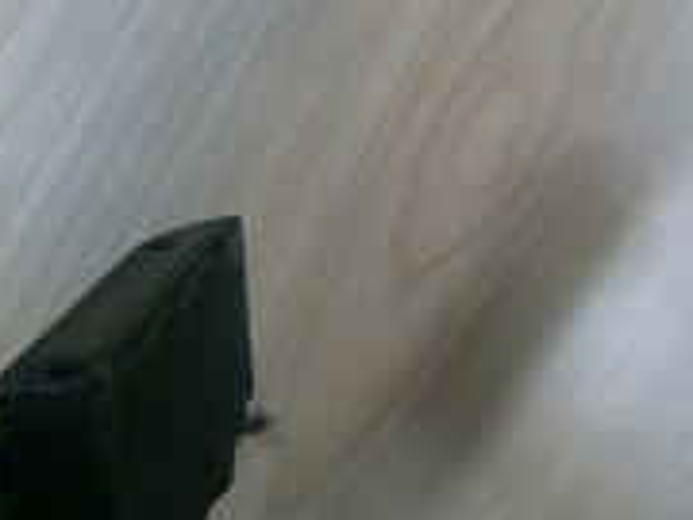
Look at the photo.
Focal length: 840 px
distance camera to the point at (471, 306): 16.5 centimeters
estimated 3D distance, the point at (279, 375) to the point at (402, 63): 6.7 centimeters
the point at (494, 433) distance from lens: 16.8 centimeters
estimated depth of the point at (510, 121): 15.9 centimeters
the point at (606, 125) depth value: 15.6 centimeters
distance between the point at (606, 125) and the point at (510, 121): 1.9 centimeters
